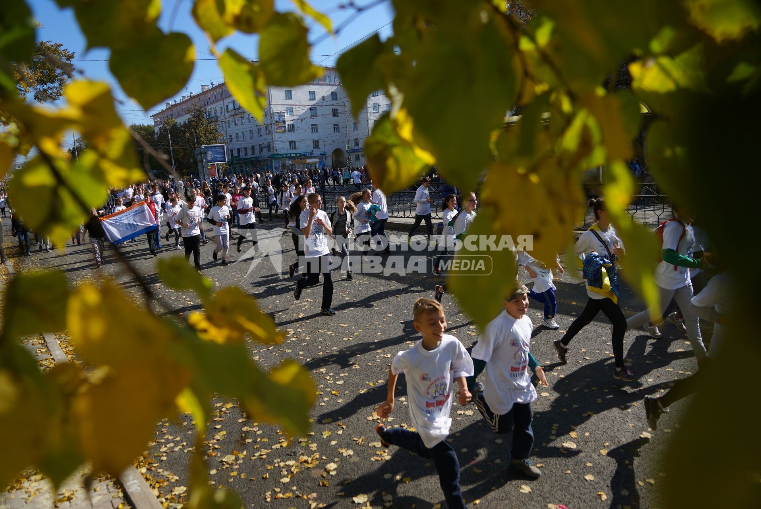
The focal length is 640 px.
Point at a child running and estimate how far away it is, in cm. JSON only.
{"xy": [509, 378], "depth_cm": 438.1}
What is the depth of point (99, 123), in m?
1.531
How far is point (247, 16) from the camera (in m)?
1.826
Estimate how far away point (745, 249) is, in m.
1.409
